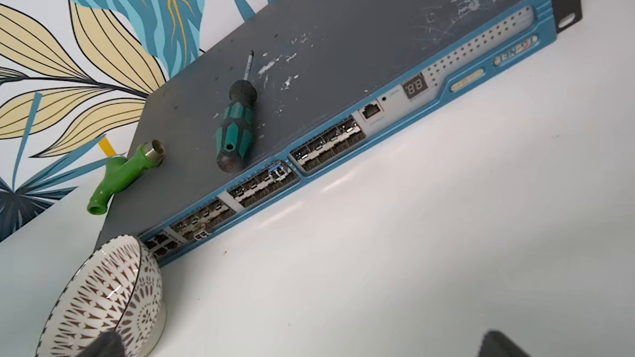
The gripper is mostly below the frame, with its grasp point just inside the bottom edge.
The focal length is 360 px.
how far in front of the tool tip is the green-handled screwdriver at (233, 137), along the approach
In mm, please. Approx. 204 millimetres.
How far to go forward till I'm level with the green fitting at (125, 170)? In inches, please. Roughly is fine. Approx. 11 inches.
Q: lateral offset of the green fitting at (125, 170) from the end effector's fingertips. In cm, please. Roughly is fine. Left by 19 centimetres.
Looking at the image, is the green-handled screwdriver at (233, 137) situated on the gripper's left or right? Left.
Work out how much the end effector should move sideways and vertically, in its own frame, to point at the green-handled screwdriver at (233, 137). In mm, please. Left by 55 millimetres, down by 41 millimetres.
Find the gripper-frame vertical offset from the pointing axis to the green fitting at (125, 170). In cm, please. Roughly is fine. Down by 12 centimetres.
